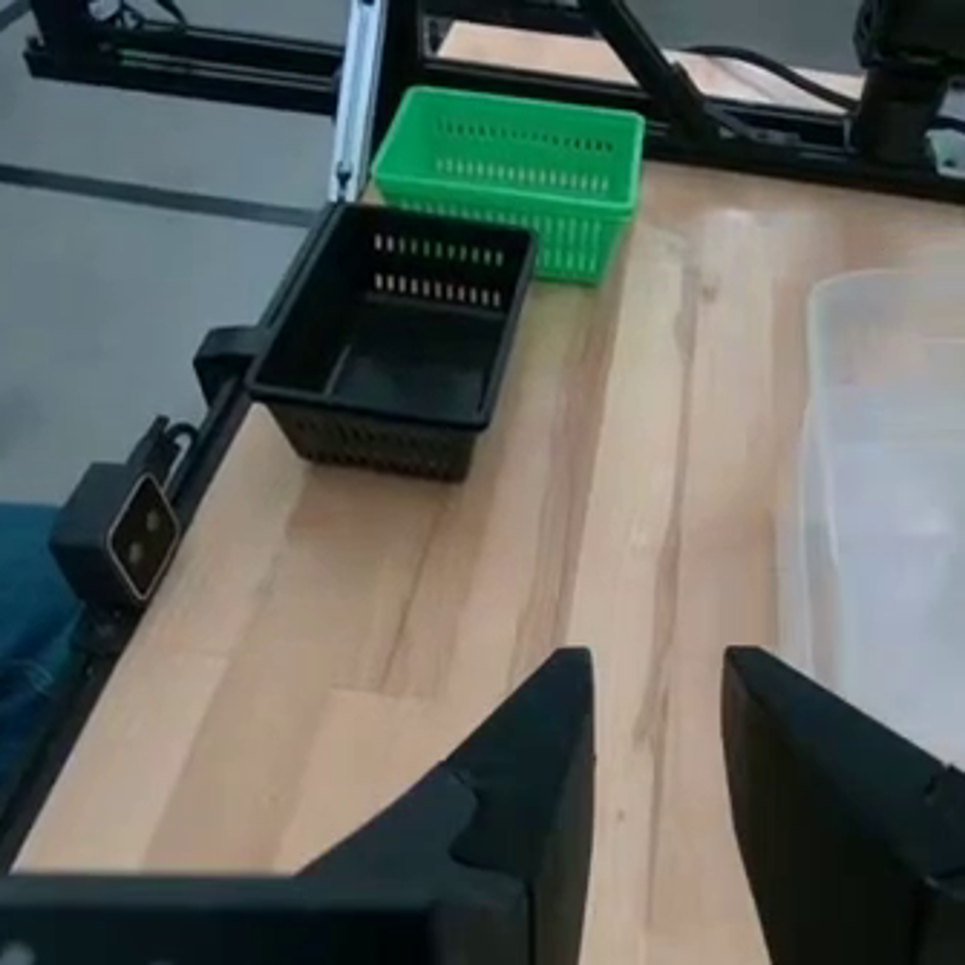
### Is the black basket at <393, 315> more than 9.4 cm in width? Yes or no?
Yes

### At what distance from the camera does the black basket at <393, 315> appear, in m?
The camera is 0.530 m from the black basket at <393, 315>.

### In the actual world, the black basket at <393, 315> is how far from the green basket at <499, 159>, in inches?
approx 5.7 in

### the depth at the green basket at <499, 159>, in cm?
59.7 cm.

